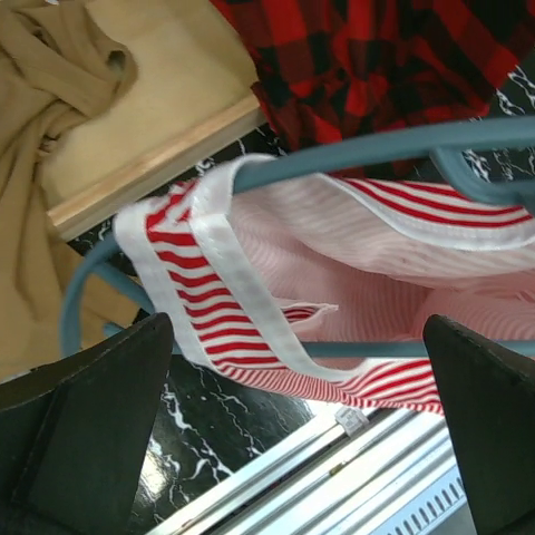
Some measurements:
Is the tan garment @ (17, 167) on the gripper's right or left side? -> left
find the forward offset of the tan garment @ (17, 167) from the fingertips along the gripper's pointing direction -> 24.7 cm
